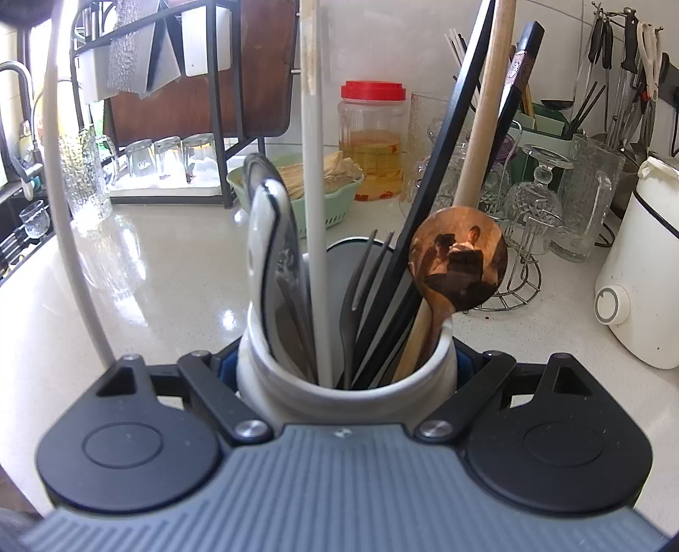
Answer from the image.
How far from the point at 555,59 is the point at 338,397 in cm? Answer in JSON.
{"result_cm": 58.5}
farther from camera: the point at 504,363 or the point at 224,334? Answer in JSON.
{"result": "point at 224,334"}
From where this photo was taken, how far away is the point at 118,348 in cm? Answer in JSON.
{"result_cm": 22.4}
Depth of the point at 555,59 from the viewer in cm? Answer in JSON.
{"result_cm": 35.3}
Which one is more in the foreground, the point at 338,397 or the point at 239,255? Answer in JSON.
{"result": "point at 338,397"}
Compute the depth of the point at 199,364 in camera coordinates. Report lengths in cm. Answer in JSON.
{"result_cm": 8.0}
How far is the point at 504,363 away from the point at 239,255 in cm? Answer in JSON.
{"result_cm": 30.9}
